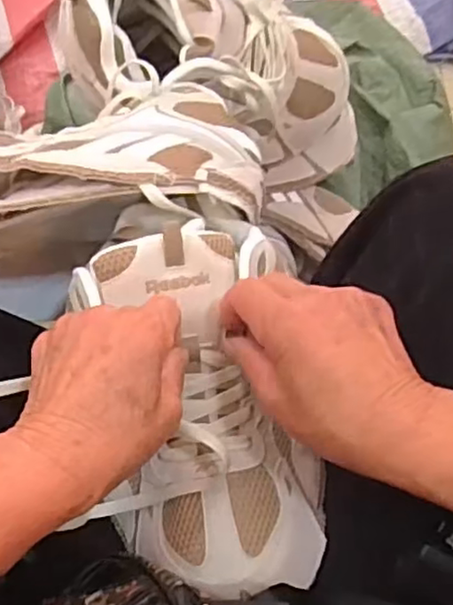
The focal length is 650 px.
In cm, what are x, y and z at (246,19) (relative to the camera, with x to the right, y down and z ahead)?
(1.4, -21.0, 52.7)

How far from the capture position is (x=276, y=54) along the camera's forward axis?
55.3 cm

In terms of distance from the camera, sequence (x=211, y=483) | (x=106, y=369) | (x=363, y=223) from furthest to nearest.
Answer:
(x=363, y=223)
(x=211, y=483)
(x=106, y=369)

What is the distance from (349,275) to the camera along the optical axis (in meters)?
0.429

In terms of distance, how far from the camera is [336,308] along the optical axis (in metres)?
0.319

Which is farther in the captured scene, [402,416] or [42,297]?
[42,297]

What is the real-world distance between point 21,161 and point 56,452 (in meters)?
0.184

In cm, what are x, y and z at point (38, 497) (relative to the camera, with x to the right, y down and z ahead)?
(-7.9, 8.2, 26.3)

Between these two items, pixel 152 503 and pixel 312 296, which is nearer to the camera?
pixel 312 296

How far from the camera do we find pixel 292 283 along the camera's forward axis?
340mm

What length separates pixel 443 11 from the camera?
98.7cm

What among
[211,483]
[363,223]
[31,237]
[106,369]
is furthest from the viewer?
[31,237]

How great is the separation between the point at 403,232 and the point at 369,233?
38 mm

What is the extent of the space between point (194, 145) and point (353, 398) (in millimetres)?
214

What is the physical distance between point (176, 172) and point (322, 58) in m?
0.272

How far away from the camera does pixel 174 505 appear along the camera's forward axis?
36.6 centimetres

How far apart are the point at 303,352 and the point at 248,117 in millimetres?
301

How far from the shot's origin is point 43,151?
0.411 m

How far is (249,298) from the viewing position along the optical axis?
33.1 cm

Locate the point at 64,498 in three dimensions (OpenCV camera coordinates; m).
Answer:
(-0.070, 0.084, 0.270)

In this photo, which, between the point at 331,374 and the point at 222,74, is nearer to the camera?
the point at 331,374

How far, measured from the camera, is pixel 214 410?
1.246 ft

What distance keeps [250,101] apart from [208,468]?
29.9cm
